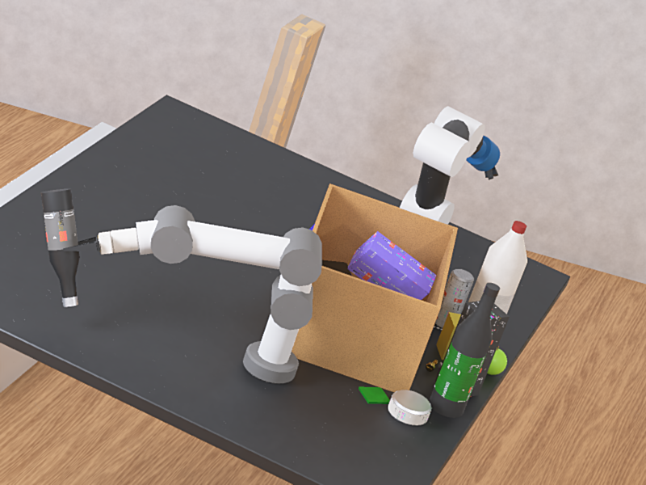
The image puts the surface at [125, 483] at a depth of 5.35 meters.
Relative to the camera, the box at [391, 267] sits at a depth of 4.47 meters.
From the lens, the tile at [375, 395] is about 4.29 meters away.
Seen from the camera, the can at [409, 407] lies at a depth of 4.23 meters.
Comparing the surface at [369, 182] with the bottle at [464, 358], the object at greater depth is the surface at [369, 182].
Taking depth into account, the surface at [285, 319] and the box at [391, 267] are 0.39 meters apart.
